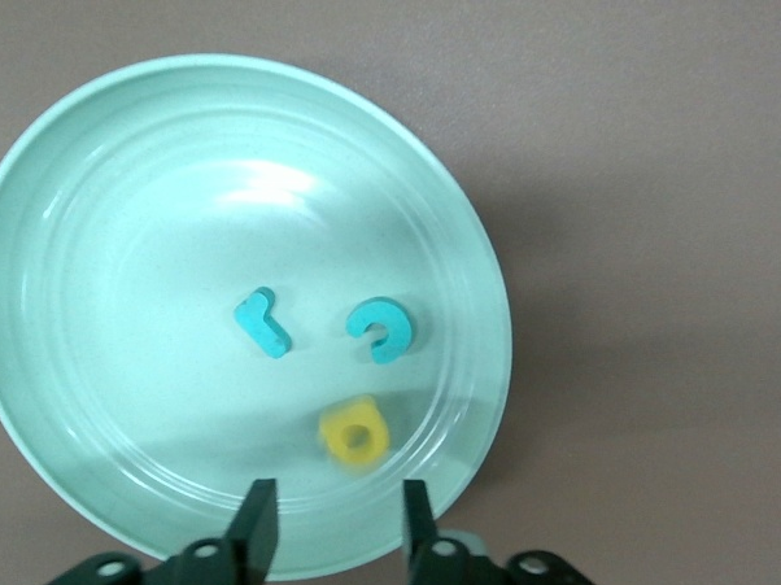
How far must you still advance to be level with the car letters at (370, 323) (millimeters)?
about 27 mm
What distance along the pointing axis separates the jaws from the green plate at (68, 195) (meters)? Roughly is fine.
about 0.02 m
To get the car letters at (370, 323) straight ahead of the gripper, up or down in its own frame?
up
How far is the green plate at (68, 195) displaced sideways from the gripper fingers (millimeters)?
left 97 mm
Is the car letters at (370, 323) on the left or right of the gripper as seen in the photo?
right
